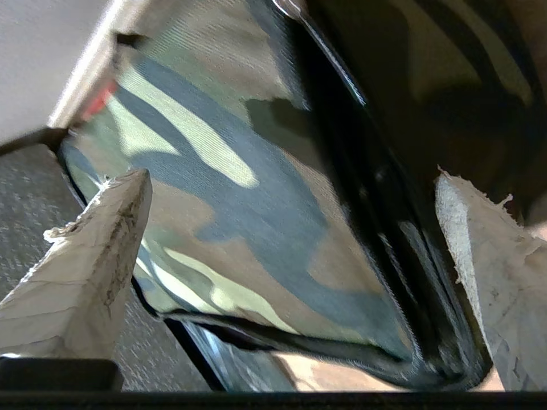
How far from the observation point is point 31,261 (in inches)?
21.26

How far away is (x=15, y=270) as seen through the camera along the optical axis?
1.731 ft

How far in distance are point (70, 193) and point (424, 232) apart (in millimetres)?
593

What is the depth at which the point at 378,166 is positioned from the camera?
5.28 inches

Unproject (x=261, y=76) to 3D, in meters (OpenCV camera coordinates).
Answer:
(-0.005, -0.049, 0.141)

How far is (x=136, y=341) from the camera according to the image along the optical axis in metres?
0.660

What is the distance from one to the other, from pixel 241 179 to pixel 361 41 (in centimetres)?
9.0

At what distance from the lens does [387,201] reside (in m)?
0.140

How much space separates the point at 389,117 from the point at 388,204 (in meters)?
0.032

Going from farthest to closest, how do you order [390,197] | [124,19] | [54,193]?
1. [54,193]
2. [124,19]
3. [390,197]

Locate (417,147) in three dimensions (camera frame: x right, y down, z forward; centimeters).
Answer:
(5.1, -2.1, 13.2)

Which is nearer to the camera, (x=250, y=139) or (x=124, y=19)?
(x=250, y=139)

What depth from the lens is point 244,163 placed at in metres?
0.182

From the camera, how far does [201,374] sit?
737mm

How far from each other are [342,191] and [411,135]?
0.107 feet

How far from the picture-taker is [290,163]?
0.528 ft

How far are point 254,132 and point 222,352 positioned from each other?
0.595m

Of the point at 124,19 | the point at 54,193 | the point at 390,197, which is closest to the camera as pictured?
the point at 390,197

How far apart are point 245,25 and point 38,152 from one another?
56.4 cm

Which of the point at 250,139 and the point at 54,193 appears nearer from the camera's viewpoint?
the point at 250,139

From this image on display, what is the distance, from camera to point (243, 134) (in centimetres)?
17.1

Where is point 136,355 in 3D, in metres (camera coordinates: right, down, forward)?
(-0.250, 0.273, 0.657)
